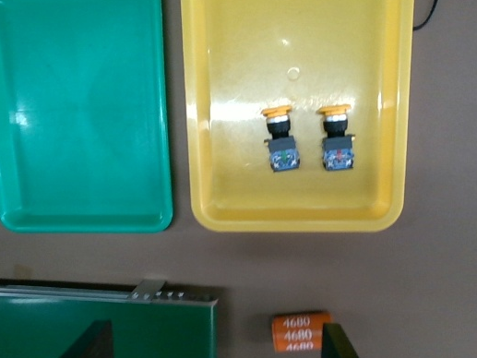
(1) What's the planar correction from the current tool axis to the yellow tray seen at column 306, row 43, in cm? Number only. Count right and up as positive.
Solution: [9.1, 22.0]
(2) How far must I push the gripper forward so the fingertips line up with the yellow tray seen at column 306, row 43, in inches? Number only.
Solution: 11.8
